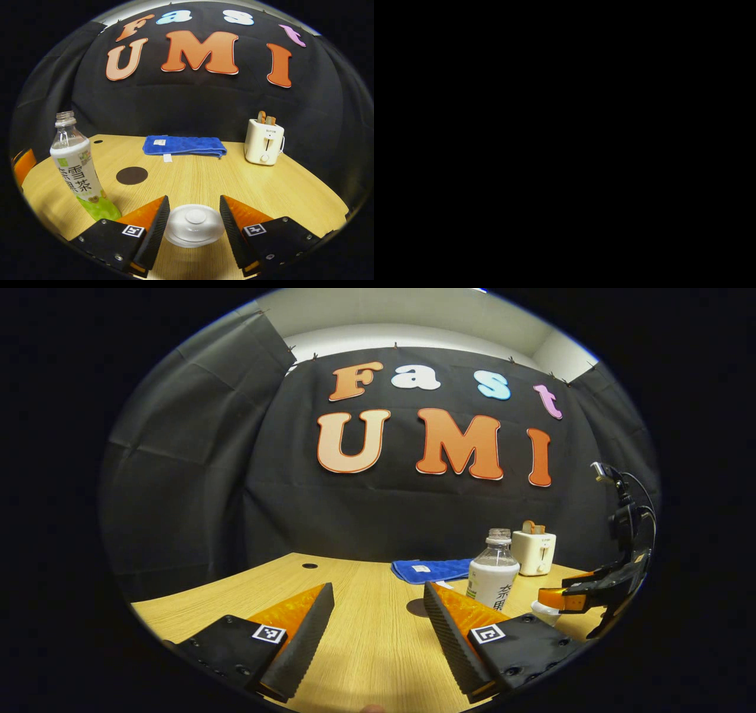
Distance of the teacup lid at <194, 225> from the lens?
11.4cm
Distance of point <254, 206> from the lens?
22.1cm
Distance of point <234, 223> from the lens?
7.3cm
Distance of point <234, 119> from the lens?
65.9cm
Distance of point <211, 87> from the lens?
59.7cm
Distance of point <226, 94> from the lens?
60.4cm
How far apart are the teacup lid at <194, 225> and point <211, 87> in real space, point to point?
65.7cm
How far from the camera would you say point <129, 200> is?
23.3cm
